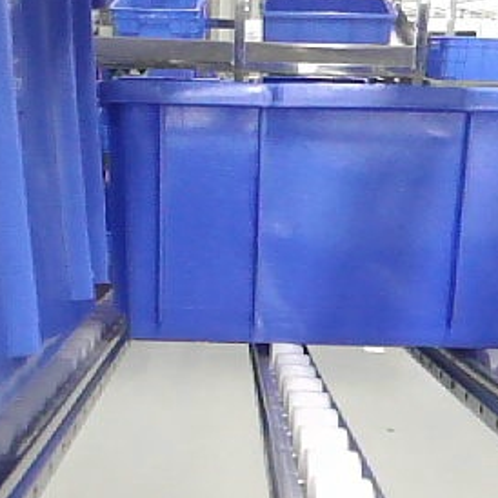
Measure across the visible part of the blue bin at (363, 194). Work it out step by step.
Actual span ~ 17.0 cm
Edges: (359, 342), (366, 86)
Apparent span = sqrt((366 - 359)**2 + (342 - 86)**2) = 256 px
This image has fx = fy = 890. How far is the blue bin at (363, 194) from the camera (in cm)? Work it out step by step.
Depth = focal length * actual span / apparent span = 890 * 17.0 / 256 = 59.1 cm
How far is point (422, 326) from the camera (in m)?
0.619
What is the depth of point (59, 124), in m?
0.445
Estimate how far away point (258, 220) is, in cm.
60.8
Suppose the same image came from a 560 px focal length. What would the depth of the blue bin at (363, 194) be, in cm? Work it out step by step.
Depth = focal length * actual span / apparent span = 560 * 17.0 / 256 = 37.2 cm
